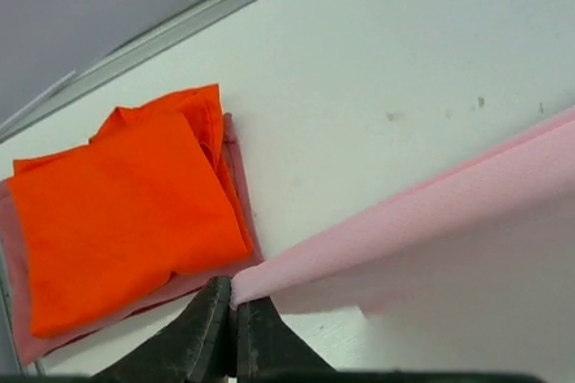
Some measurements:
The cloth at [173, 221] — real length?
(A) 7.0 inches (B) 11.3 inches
(B) 11.3 inches
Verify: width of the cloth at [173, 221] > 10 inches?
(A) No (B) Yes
(A) No
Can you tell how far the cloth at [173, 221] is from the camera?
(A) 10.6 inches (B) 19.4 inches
(B) 19.4 inches
